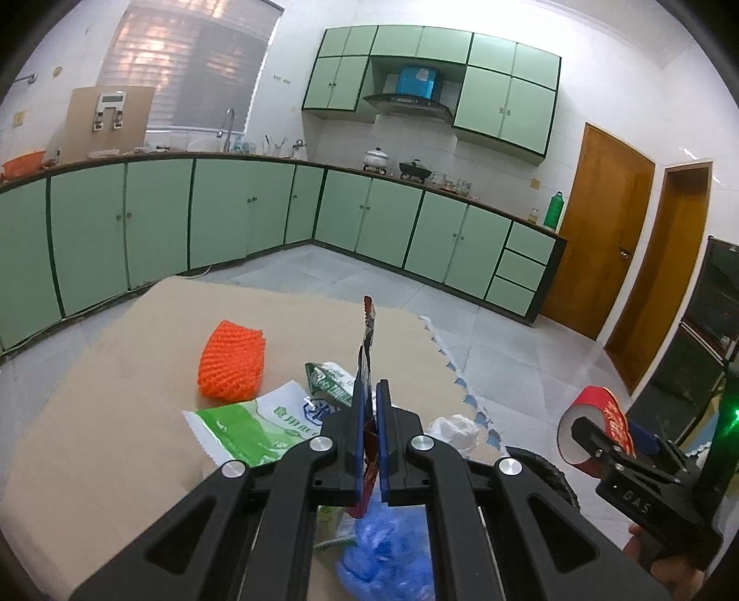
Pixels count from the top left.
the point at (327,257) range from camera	2.37m.
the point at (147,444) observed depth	0.19m.
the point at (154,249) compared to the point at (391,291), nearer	The point at (154,249).
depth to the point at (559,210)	1.78m.
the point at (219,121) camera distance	1.58m.
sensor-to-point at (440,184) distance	2.09m.
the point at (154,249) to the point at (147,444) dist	1.47m.
